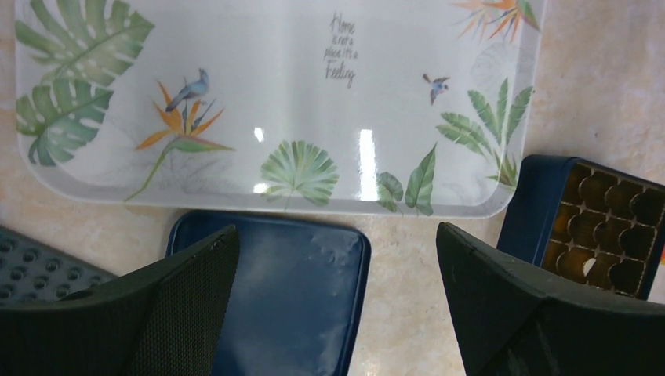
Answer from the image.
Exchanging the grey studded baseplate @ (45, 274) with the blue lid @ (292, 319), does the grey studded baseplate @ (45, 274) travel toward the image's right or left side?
Right
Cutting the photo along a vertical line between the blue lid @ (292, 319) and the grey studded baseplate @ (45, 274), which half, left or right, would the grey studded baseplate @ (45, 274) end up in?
Left
